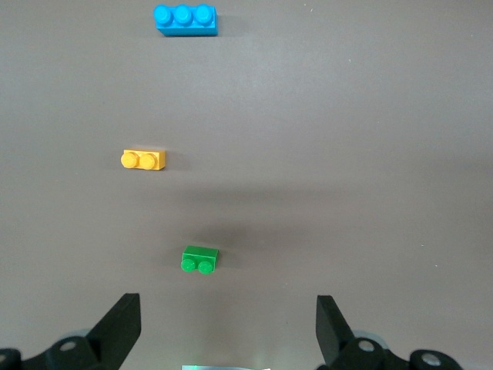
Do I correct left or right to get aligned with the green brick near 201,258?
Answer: left
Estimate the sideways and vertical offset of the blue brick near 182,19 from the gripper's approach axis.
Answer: left by 3.6 inches; up by 11.5 inches
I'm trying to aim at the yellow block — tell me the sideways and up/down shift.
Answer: left by 7.3 inches; up by 3.3 inches
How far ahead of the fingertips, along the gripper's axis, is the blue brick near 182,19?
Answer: 12.4 inches
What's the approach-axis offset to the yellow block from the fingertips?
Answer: 13.7 inches
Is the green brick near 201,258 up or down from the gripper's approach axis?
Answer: down
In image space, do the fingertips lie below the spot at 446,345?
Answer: no
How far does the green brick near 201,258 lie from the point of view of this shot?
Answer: 21.4 inches
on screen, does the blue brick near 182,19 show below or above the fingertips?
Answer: above
